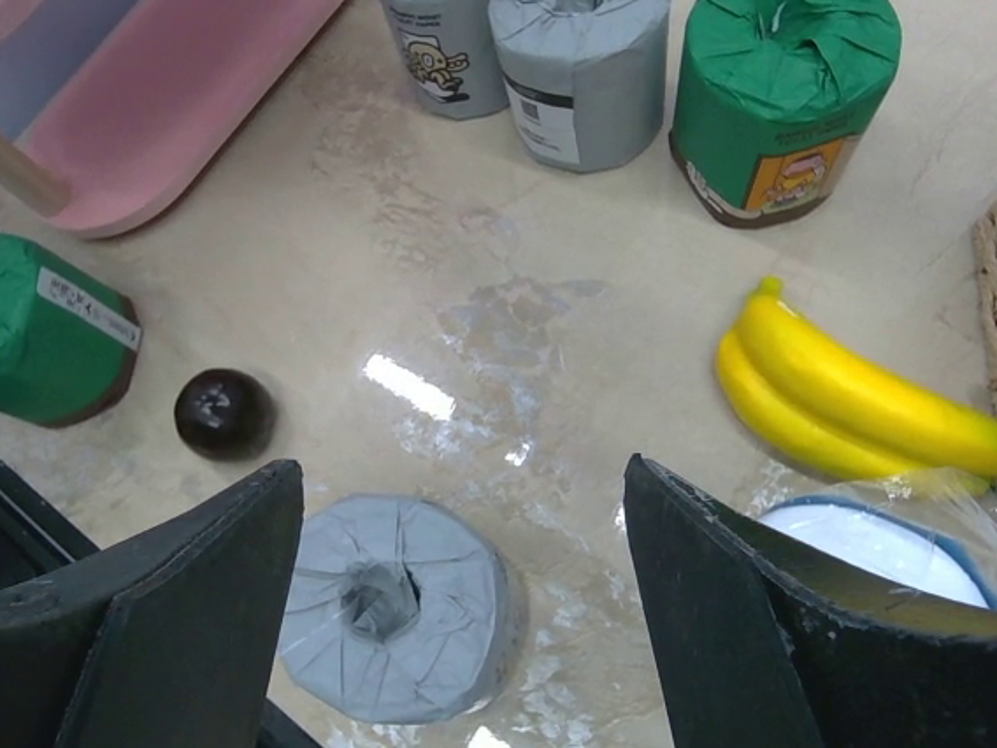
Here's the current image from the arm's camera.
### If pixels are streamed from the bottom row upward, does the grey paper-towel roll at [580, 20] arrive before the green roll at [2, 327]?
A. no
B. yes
A. no

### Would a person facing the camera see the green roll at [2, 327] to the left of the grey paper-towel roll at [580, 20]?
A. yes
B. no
B. no

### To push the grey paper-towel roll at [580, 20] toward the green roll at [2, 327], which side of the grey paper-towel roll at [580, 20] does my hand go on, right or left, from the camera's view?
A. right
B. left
A. right

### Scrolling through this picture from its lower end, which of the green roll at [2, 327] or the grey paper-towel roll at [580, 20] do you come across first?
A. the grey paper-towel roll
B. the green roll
B. the green roll

